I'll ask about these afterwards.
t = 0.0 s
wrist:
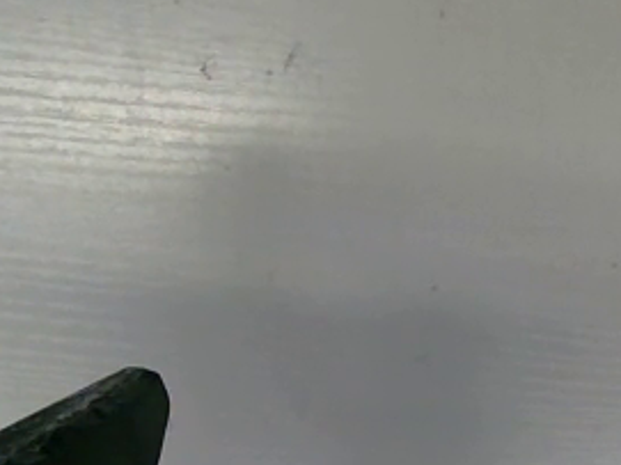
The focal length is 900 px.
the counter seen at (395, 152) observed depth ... 29.2 cm
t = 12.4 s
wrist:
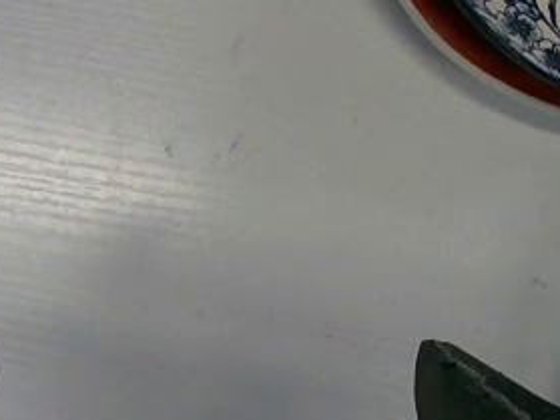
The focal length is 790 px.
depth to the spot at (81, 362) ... 30.3 cm
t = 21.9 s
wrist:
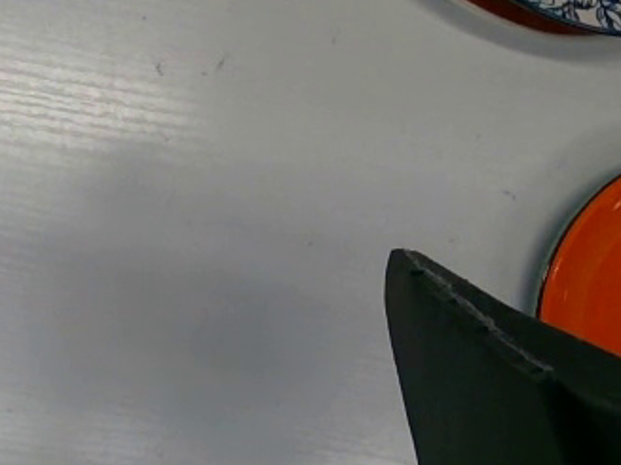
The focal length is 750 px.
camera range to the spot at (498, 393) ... 9.6 cm
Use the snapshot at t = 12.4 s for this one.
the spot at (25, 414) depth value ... 29.8 cm
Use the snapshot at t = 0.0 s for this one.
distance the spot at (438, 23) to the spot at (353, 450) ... 14.2 cm
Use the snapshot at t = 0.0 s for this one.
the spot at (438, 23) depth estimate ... 29.0 cm
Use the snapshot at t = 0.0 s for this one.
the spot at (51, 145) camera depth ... 28.3 cm
